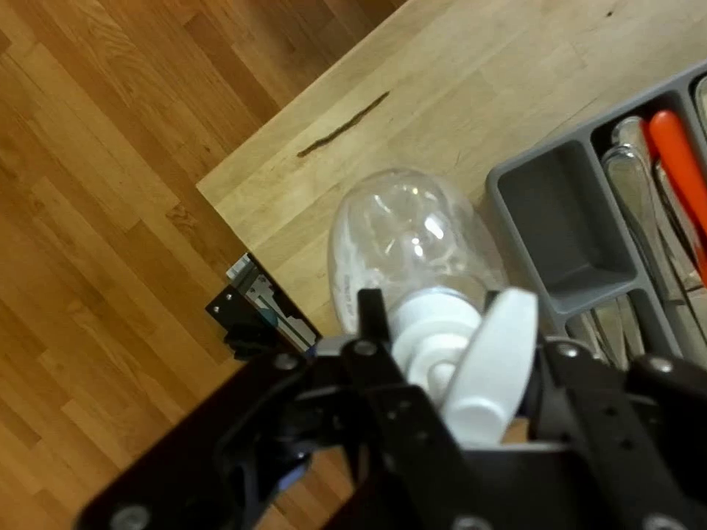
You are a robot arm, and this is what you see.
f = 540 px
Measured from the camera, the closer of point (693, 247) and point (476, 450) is point (476, 450).
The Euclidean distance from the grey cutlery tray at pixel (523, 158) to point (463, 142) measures 5.6 cm.
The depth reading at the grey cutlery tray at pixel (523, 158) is 36.3 cm.
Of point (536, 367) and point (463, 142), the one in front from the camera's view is point (536, 367).
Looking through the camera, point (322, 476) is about 150.4 cm away.
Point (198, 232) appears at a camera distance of 136.7 cm.
